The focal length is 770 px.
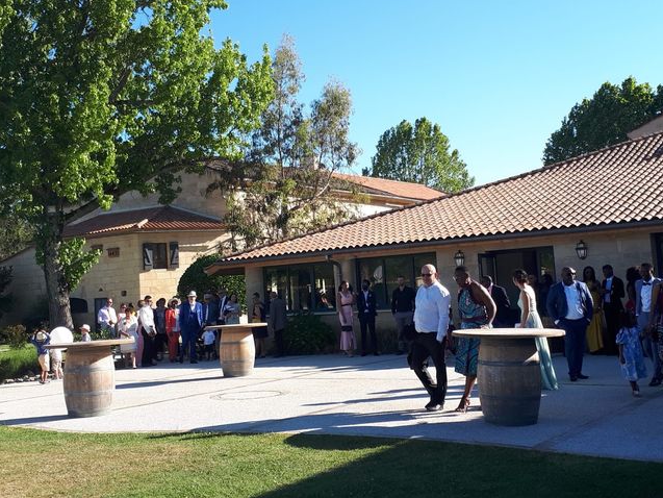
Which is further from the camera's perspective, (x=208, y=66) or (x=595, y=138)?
(x=595, y=138)

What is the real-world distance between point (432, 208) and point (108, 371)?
14.3m

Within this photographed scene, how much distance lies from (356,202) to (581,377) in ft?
85.6

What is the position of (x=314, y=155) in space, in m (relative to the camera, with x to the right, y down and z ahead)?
(-0.77, -4.33, 35.88)

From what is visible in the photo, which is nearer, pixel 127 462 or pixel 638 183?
pixel 127 462

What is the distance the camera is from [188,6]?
1024 inches

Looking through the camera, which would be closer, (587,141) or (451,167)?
(587,141)

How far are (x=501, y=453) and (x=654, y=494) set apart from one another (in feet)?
5.67

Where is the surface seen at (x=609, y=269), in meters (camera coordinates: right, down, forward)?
(5.51, 0.40, 15.29)

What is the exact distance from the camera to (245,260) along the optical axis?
22.7 m

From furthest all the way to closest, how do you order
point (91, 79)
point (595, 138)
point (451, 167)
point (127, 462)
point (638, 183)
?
point (451, 167) → point (595, 138) → point (91, 79) → point (638, 183) → point (127, 462)

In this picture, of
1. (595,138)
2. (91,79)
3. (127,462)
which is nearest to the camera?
(127,462)

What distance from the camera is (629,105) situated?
49706 mm

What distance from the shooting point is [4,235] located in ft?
182

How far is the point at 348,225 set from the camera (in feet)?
80.2

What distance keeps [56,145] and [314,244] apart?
8456mm

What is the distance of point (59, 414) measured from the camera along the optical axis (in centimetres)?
1201

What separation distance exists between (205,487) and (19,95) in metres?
19.4

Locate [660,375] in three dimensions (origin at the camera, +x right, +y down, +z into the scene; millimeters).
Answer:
(4501, 1731, 10552)

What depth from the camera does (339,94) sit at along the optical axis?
119 feet

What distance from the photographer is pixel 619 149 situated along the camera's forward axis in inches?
899

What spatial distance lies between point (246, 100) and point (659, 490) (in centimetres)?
2317

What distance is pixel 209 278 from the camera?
93.7 feet
